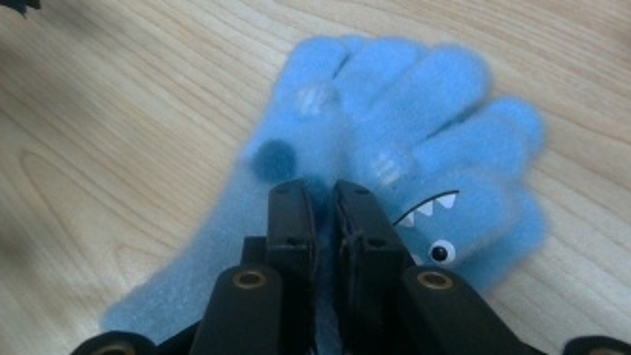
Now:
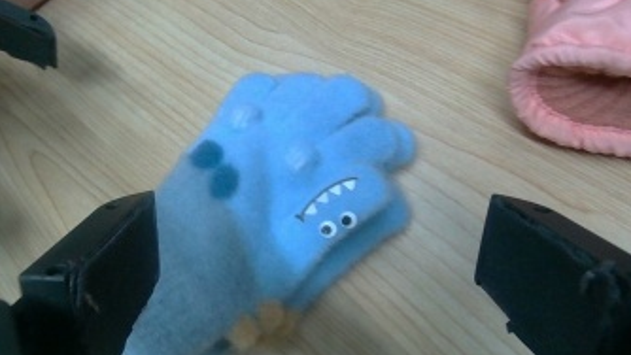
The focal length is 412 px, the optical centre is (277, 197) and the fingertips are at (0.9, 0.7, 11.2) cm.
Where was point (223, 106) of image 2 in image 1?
[281, 85]
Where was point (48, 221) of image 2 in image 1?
[55, 245]
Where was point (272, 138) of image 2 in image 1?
[356, 133]
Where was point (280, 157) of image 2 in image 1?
[365, 164]
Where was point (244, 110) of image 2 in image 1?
[315, 90]
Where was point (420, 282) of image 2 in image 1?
[567, 319]
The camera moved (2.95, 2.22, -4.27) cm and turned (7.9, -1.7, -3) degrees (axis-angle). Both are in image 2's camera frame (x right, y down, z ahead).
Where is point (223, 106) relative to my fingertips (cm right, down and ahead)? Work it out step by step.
Same point in image 1: (281, 85)
Lens distortion: small
With the camera's turn undone = (281, 85) rotated by (-7.9, 1.7, 3) degrees = (297, 145)
Shift in x = 297 − 223 = 74 px
Pixels from centre = 297 − 277 = 20 px
Depth = (focal length × move right − pixels from centre × move ahead) ÷ shift = (412 × 2.95 − 20 × (-4.27)) ÷ 74 = (1215.4 − (-85.4)) ÷ 74 = 1300.8 ÷ 74 = 17.6 cm
Right of the camera = (x − centre x) × depth ÷ focal length = (223 − 277) × 17.6 ÷ 412 = -2.3 cm
Down from the camera = (y − centre y) × depth ÷ focal length = (106 − 197) × 17.6 ÷ 412 = -3.9 cm
Offset = (right, down, depth) − fingertips = (-2.3, -3.9, 17.6) − (0.9, 0.7, 11.2) = (-3.2, -4.6, 6.4) cm
Between the fingers? no
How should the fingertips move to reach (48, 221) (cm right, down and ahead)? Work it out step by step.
Same point in image 1: (55, 245)
Lens distortion: small
With the camera's turn undone = (55, 245) rotated by (-7.9, 1.7, 3) degrees = (62, 291)
Shift in y = 291 − 221 = 70 px
Pixels from centre = 291 − 197 = 94 px
Depth = (focal length × move down − pixels from centre × move ahead) ÷ shift = (412 × 2.22 − 94 × (-4.27)) ÷ 70 = (914.64 − (-401.38)) ÷ 70 = 1316.02 ÷ 70 = 18.8 cm
Right of the camera = (x − centre x) × depth ÷ focal length = (48 − 277) × 18.8 ÷ 412 = -10.4 cm
Down from the camera = (y − centre y) × depth ÷ focal length = (221 − 197) × 18.8 ÷ 412 = 1.1 cm
Offset = (right, down, depth) − fingertips = (-10.4, 1.1, 18.8) − (0.9, 0.7, 11.2) = (-11.3, 0.4, 7.6) cm
Between the fingers? no
